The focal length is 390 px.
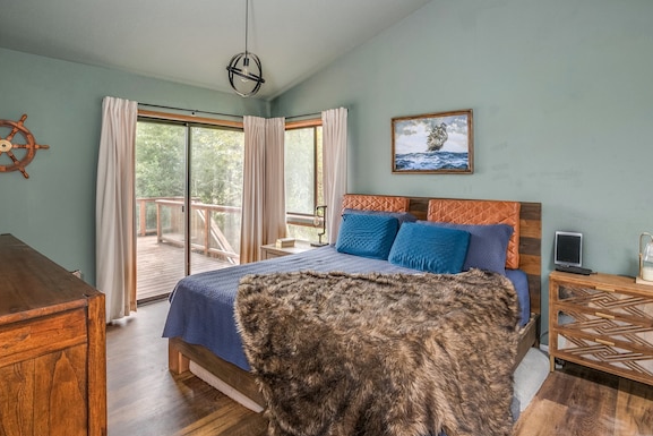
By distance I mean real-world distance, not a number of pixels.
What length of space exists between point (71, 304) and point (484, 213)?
3.01 metres

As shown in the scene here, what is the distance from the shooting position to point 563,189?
2.98m

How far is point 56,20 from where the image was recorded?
286 centimetres

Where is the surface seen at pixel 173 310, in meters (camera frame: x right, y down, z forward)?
(-1.02, 0.62, 2.56)

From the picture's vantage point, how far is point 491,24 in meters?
3.25

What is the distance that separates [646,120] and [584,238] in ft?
2.85

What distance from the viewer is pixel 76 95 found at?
11.3 feet

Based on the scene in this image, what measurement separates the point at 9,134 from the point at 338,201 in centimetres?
297

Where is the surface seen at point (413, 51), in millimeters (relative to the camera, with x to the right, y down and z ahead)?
(824, -1575, 3733)

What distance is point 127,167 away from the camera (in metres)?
3.68

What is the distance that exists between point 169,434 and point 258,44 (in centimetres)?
334

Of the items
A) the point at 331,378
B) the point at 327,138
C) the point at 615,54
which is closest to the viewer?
the point at 331,378

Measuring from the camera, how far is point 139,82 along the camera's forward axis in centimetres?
385

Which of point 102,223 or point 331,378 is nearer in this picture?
point 331,378

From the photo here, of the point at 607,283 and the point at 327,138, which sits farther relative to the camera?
the point at 327,138

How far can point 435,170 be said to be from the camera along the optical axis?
3630 mm

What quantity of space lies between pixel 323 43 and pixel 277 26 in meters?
0.58

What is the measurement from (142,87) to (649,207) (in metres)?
4.35

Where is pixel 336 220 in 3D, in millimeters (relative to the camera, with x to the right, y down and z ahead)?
(109, 27, 4261)

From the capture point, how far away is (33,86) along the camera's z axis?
10.6 ft

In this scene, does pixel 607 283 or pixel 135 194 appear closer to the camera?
pixel 607 283

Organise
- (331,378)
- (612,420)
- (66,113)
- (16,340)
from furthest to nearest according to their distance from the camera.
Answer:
1. (66,113)
2. (612,420)
3. (331,378)
4. (16,340)

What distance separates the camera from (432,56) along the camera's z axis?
361 cm
